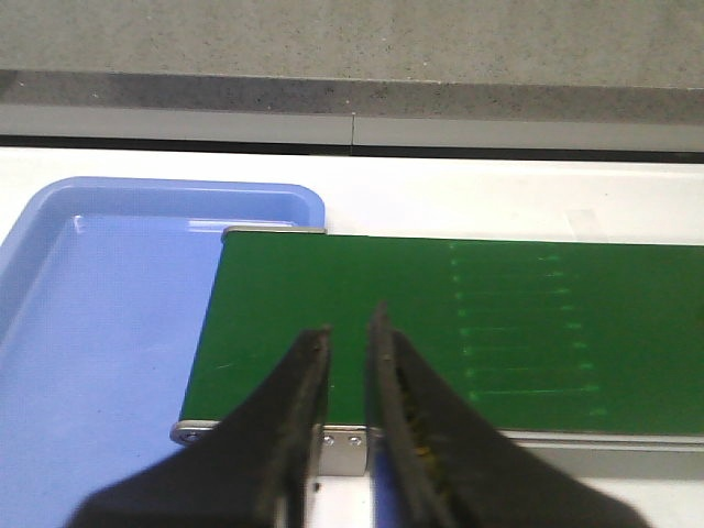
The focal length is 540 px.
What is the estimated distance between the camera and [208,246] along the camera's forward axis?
0.486 m

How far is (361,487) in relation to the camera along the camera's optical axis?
1.156 feet

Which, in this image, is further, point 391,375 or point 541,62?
point 541,62

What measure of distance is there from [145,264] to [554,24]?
0.492 m

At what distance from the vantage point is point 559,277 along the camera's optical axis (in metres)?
0.393

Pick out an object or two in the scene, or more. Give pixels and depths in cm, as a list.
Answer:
- blue tray (100, 287): 45.2 cm

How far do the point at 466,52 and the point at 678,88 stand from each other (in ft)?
0.663

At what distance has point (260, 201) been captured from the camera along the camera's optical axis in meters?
0.501

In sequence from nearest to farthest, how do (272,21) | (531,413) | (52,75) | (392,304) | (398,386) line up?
(398,386) → (531,413) → (392,304) → (52,75) → (272,21)

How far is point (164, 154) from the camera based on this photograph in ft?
1.884

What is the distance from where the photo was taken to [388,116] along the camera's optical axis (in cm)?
54.7

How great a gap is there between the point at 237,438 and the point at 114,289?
421mm

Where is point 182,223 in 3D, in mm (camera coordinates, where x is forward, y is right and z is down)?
(503, -159, -15)

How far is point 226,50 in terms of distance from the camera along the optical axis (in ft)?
1.775

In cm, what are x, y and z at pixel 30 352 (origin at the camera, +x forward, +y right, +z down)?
(41.1, -24.4, 8.5)

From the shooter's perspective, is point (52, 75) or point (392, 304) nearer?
point (392, 304)

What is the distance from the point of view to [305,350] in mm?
106

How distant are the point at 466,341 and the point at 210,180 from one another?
281mm
